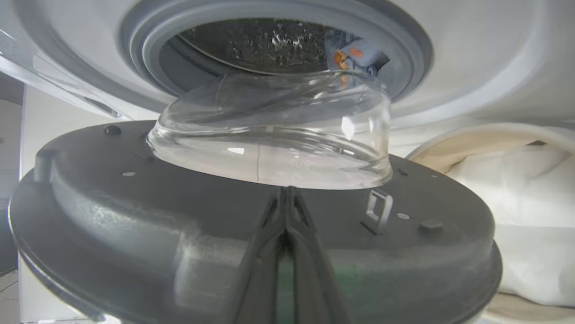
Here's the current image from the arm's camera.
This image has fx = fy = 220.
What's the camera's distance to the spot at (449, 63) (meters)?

0.167 m

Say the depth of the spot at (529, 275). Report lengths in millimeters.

301 mm

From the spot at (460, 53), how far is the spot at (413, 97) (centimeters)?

8.2 cm

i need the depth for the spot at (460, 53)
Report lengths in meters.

0.153 m

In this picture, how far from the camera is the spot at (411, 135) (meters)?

0.362 m

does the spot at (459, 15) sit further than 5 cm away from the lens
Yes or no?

Yes

